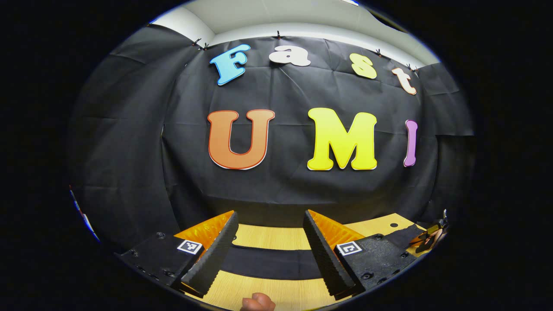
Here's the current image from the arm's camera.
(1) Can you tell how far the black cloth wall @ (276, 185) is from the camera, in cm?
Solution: 62.7 cm.
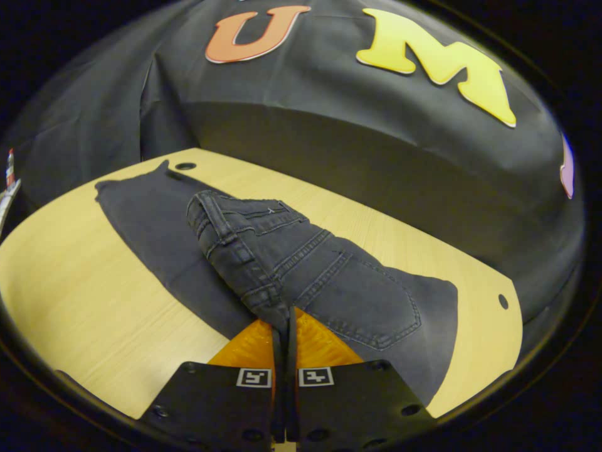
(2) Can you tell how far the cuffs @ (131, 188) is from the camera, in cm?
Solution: 30.7 cm.
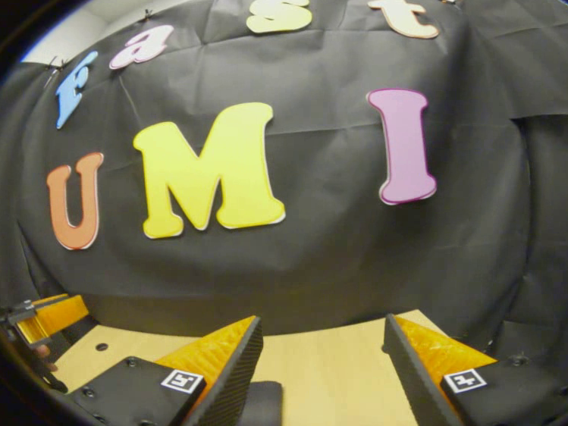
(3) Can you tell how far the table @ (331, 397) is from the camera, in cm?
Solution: 33.8 cm.
